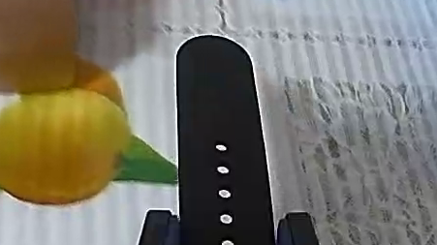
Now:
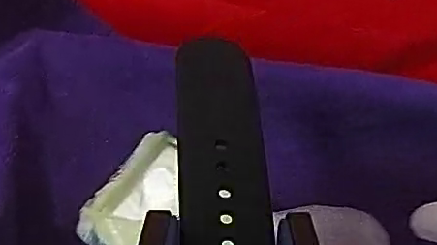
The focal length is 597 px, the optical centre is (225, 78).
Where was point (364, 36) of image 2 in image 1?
out of view
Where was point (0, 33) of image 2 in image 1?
out of view
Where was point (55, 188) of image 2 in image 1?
out of view
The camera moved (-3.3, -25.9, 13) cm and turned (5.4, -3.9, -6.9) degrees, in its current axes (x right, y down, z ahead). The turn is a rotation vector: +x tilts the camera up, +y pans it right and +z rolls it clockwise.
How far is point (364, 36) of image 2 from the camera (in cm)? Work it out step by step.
Same point in image 1: out of view, so can't triangulate
Estimated depth ≈ 28.5 cm
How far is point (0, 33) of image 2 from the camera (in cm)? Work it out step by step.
Same point in image 1: out of view, so can't triangulate
Estimated depth ≈ 25.8 cm
